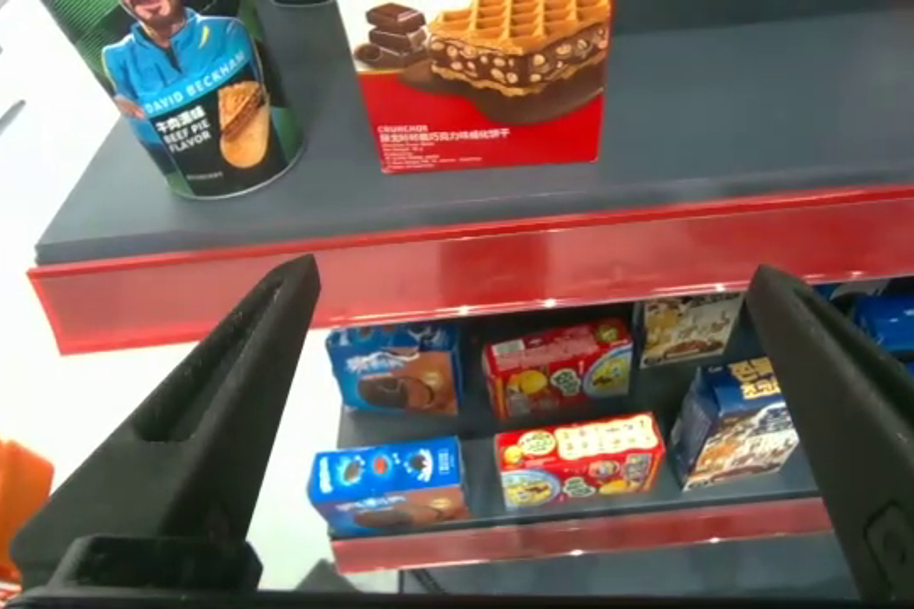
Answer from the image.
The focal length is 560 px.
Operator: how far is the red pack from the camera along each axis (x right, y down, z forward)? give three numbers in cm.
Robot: (7.2, 5.6, 56.4)
